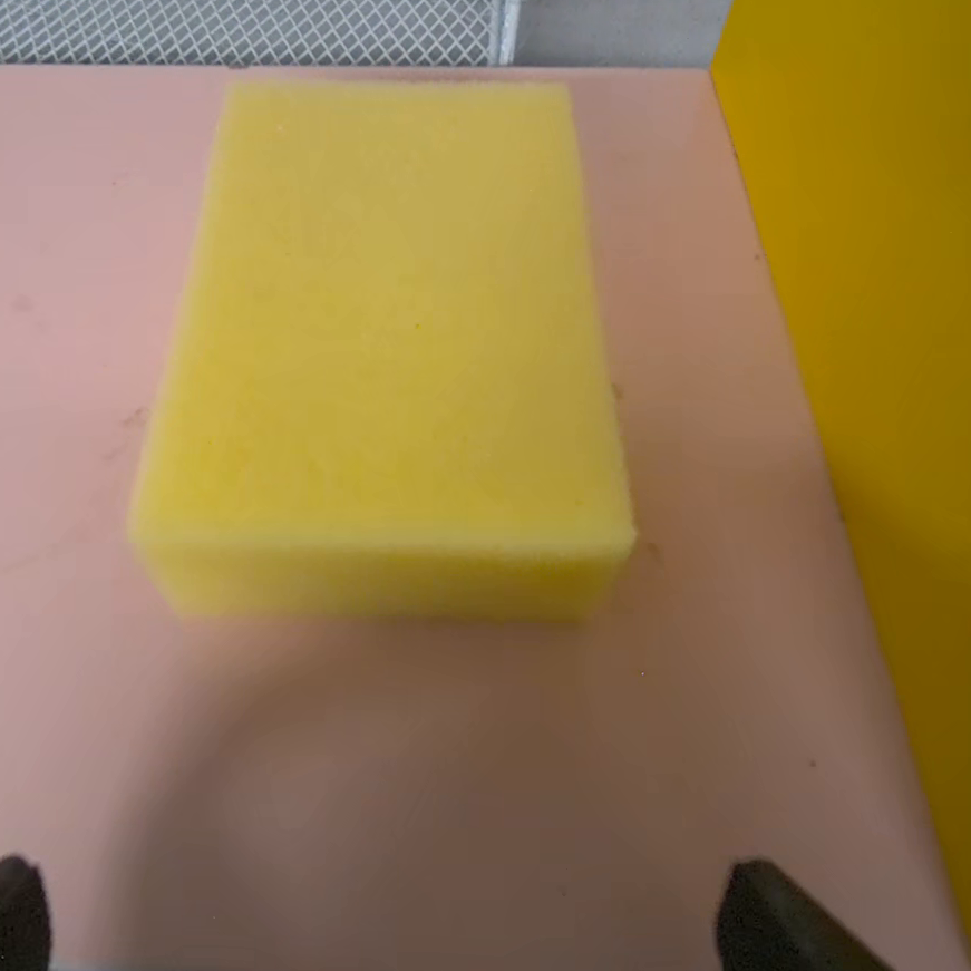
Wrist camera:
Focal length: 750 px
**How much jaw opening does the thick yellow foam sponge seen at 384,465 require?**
6.6 centimeters

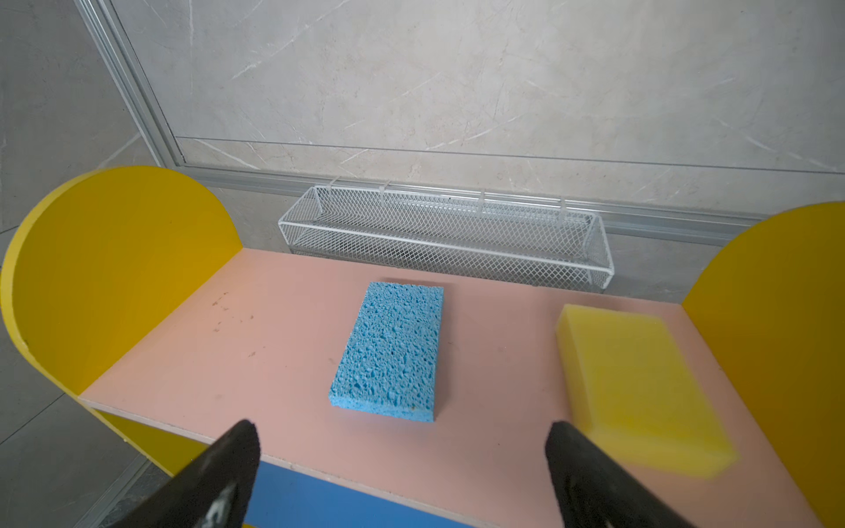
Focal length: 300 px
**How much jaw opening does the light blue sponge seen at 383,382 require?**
7.2 centimeters

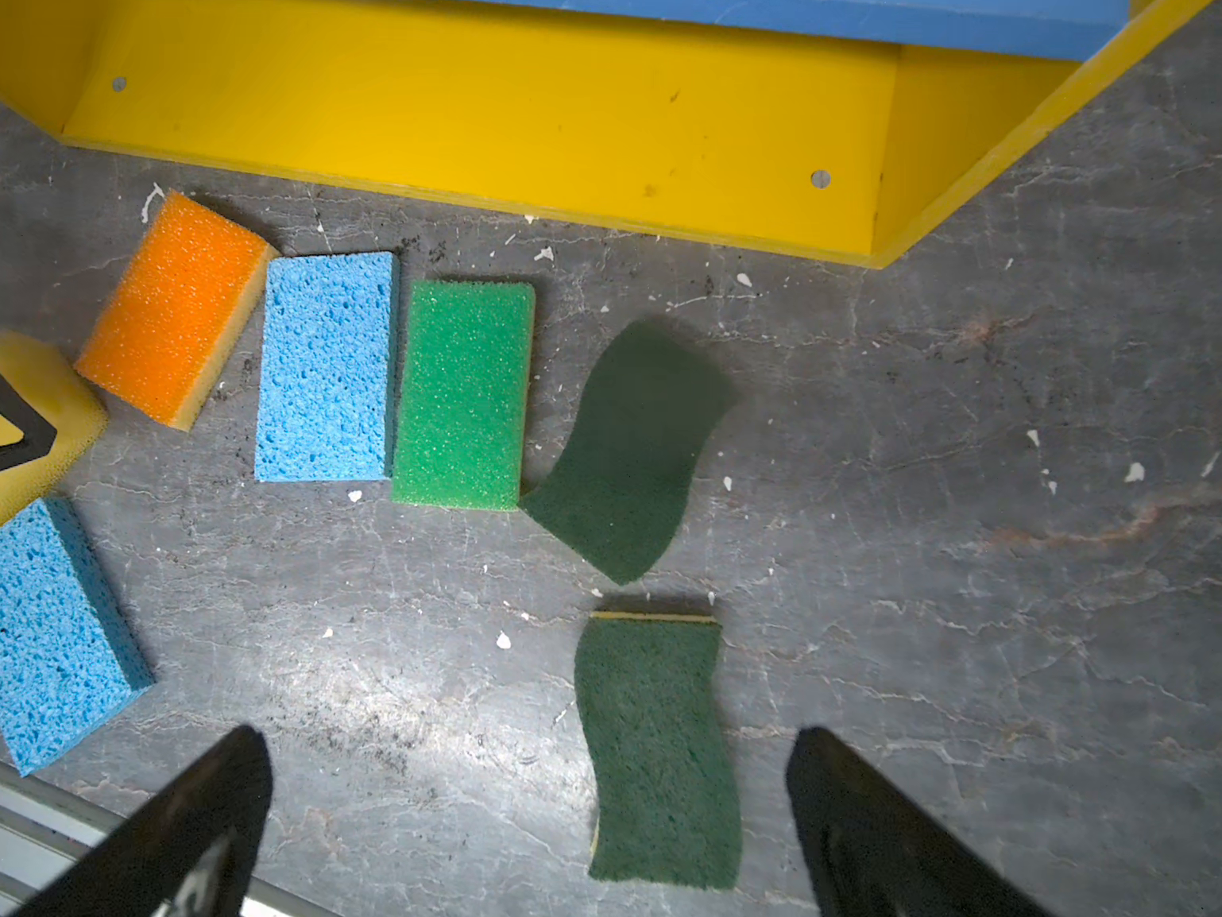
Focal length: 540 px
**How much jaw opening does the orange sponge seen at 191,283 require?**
7.5 centimeters

